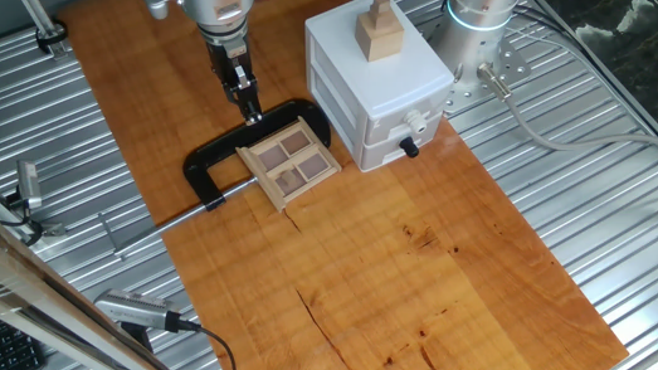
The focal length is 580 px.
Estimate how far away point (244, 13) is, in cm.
75.5
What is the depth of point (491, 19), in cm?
106.1
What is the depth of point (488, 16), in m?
1.054
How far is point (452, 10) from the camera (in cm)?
109.5
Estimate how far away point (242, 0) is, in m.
0.735
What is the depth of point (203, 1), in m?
0.711
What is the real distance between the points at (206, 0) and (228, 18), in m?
0.041
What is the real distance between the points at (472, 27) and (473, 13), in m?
0.034
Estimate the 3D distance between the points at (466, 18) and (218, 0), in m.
0.536
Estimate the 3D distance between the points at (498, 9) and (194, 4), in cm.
57.4
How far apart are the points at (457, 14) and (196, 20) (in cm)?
53.8
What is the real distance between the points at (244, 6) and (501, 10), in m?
0.518
